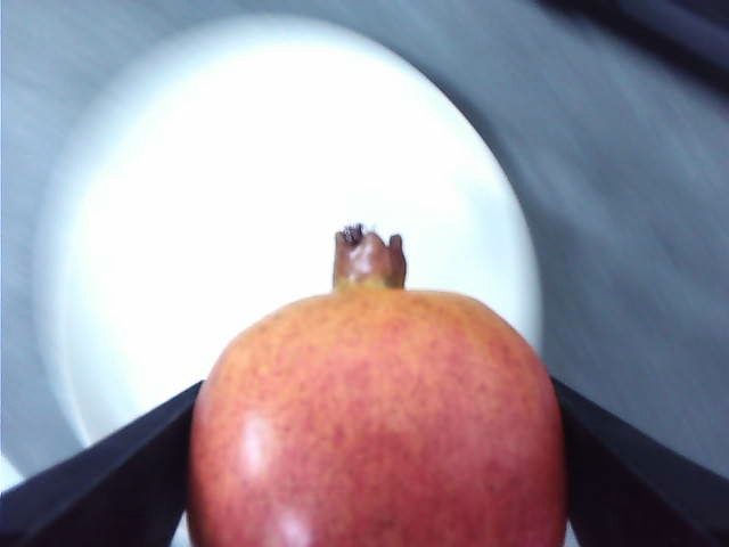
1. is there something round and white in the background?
yes, there's a blurry round white thing behind the fruit.
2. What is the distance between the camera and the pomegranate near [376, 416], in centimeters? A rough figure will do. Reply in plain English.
8 centimetres, roughly.
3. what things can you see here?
a red pomegranate, a blurry round white object that looks like a plate, a grey surface, and dark gripper parts at the edges.
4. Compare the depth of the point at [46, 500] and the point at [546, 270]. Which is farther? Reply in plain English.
The point at [546, 270].
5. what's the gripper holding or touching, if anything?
looks like a pomegranate
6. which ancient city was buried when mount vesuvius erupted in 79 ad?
pompeii, along with herculaneum
